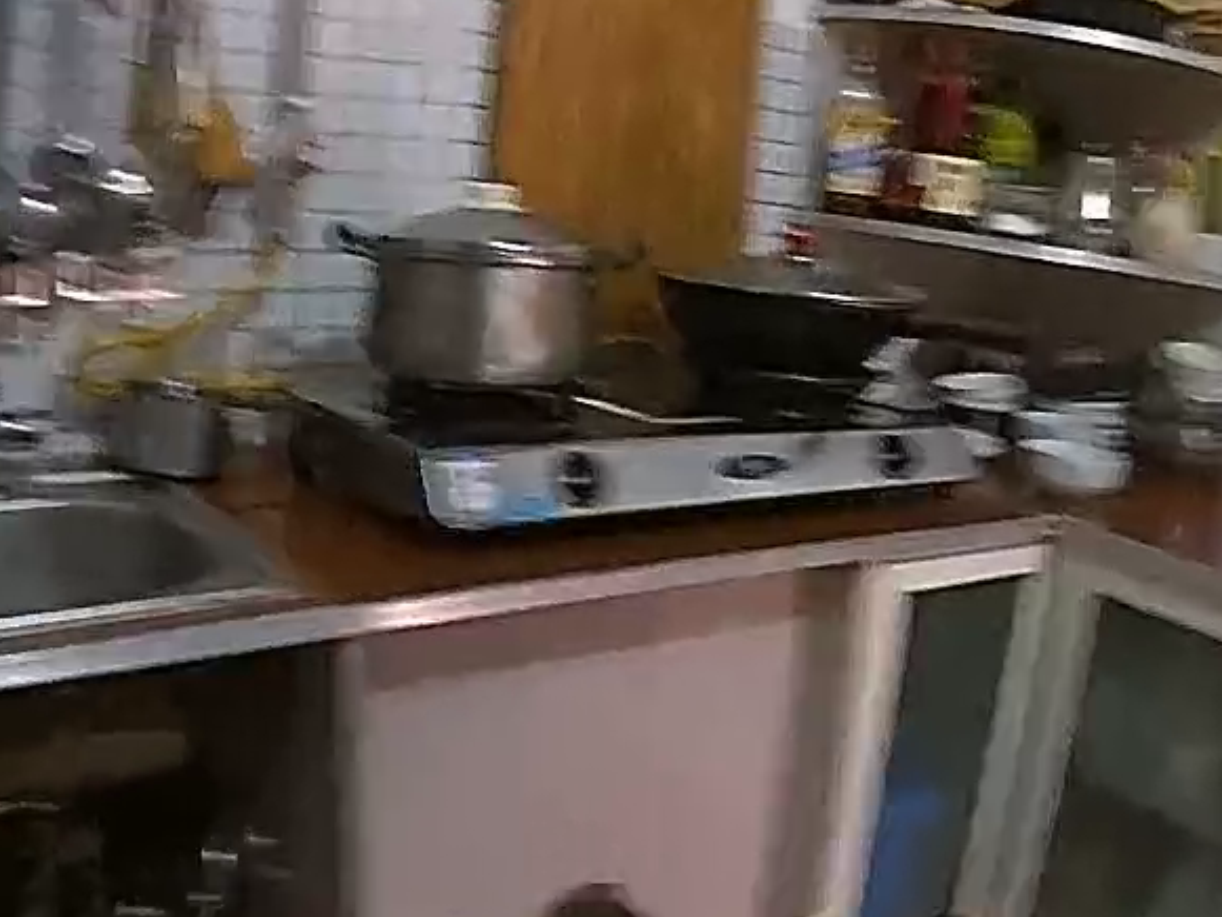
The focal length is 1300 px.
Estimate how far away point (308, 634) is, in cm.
96.2
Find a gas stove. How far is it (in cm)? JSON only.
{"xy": [640, 434], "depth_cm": 124.8}
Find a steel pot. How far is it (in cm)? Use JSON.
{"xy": [486, 301], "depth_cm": 119.1}
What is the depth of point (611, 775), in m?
1.292
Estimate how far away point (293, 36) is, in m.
1.315
